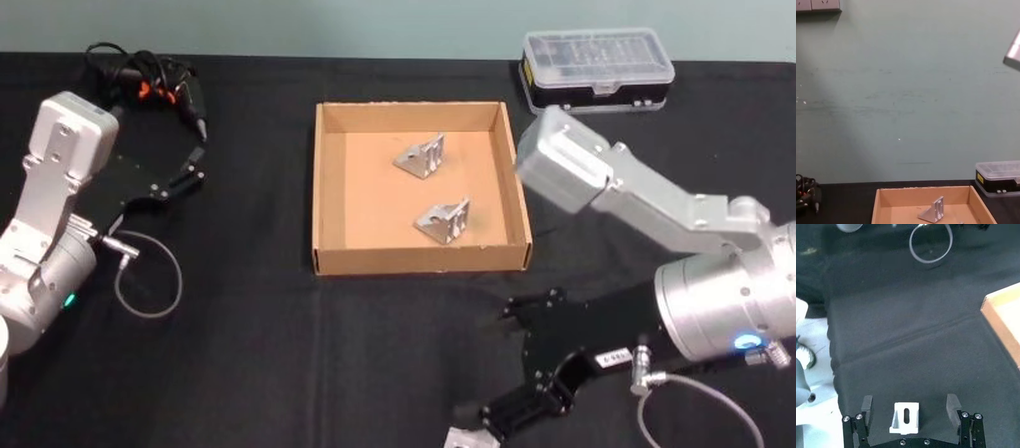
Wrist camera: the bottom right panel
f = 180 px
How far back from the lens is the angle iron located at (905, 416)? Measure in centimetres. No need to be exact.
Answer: 26cm
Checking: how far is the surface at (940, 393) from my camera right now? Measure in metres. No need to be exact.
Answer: 0.28m
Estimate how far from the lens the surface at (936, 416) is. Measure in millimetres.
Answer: 265mm
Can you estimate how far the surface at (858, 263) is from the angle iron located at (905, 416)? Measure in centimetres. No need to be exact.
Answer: 33cm
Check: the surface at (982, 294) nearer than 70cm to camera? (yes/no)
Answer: Yes
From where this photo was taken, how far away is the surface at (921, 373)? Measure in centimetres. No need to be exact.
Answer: 29cm
